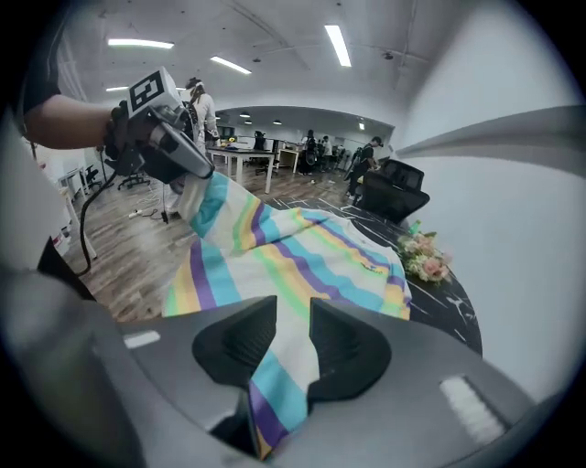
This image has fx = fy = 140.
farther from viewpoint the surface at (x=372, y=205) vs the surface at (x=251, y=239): The surface at (x=372, y=205)
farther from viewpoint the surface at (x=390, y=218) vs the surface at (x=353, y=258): The surface at (x=390, y=218)
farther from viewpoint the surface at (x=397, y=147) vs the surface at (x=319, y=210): The surface at (x=397, y=147)
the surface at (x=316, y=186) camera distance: 369.2cm
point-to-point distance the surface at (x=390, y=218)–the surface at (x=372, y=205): 21.3cm
